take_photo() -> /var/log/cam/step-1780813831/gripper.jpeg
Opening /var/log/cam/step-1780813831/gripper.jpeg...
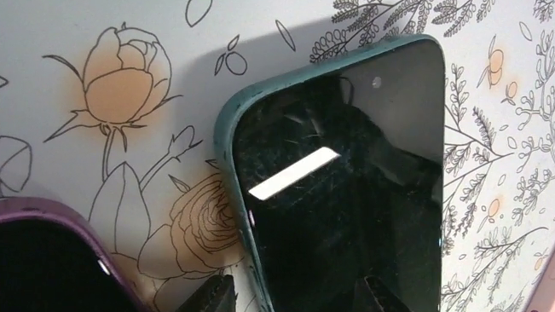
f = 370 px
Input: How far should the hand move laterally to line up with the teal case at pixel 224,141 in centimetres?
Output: left by 1.5 cm
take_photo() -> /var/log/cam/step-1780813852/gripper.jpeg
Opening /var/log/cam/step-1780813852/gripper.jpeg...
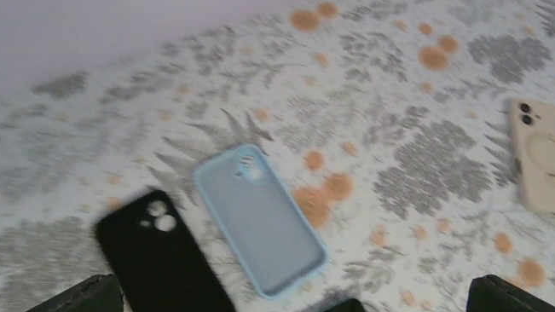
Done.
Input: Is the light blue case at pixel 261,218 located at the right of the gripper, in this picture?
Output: no
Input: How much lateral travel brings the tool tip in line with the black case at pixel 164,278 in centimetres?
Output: left by 11.7 cm
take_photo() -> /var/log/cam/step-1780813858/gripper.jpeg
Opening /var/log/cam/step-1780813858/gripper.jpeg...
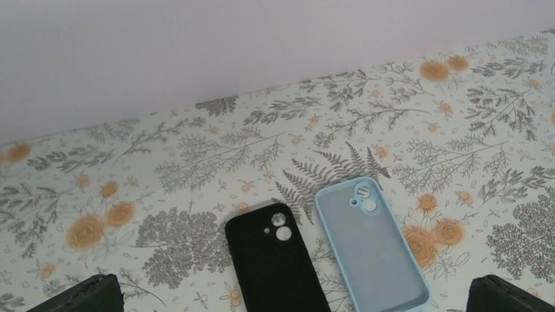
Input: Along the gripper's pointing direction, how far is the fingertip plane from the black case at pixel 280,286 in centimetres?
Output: about 21.2 cm
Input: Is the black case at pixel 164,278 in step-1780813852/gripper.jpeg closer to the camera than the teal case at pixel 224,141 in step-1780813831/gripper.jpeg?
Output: no
